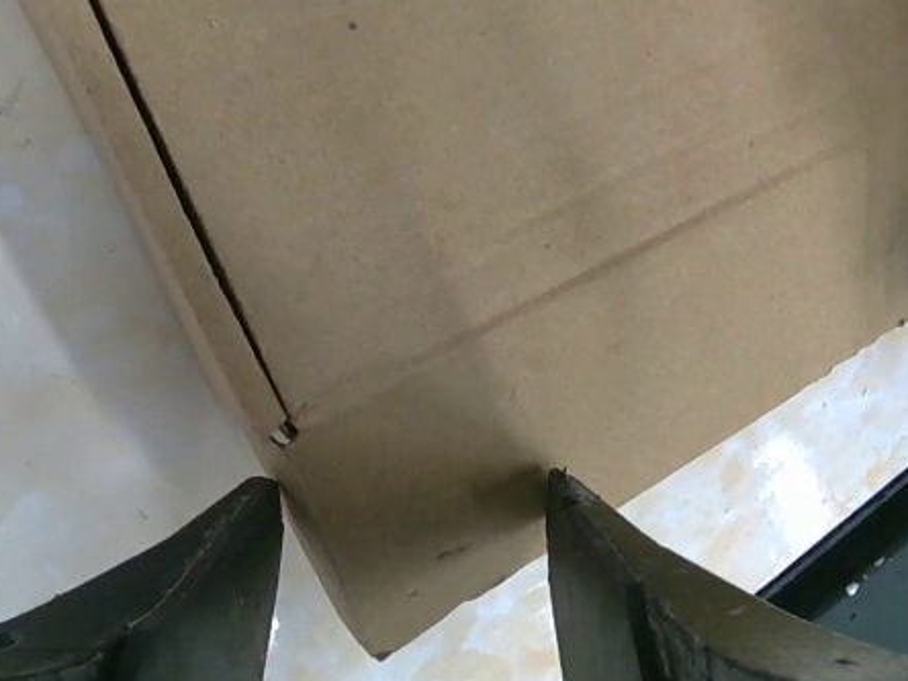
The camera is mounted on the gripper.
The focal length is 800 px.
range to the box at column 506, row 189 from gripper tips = 0.06 metres
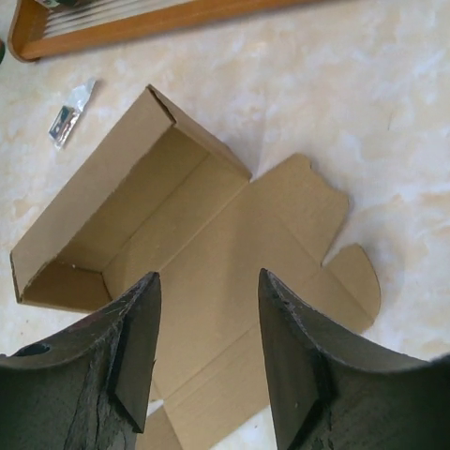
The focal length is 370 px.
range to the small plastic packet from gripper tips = 0.38 metres
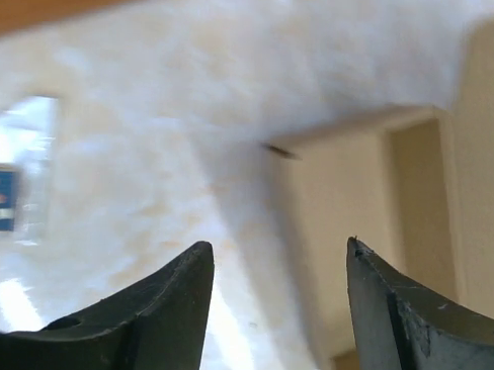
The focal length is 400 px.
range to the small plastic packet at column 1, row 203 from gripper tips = 0.20 metres
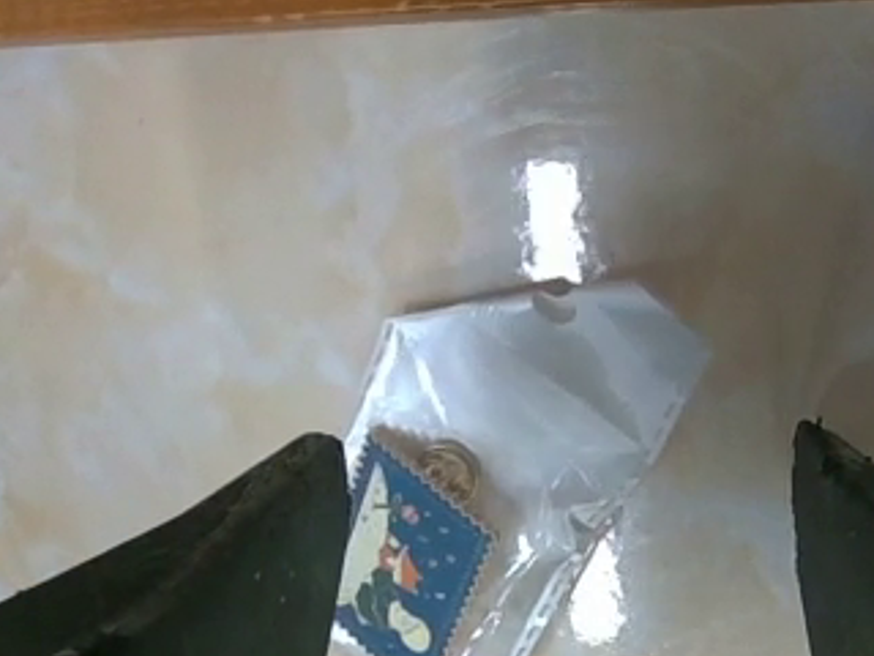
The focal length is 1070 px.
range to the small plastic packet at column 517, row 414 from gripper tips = 0.02 metres
